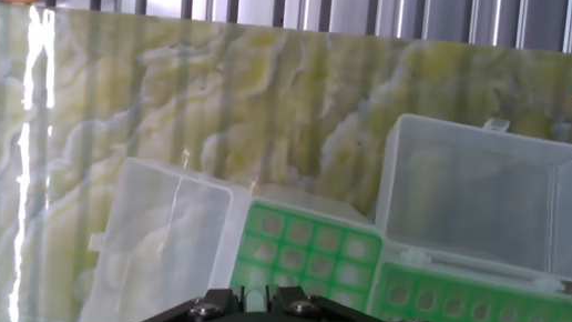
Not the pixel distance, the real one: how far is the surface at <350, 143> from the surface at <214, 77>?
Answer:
131 mm.
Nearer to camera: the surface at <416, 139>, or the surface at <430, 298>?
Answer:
The surface at <430, 298>.
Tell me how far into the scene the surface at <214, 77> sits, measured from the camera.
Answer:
431 mm.
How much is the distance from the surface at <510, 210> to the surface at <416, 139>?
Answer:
99 mm.
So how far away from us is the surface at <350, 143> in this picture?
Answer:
435 mm.
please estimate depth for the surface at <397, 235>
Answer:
438 mm.
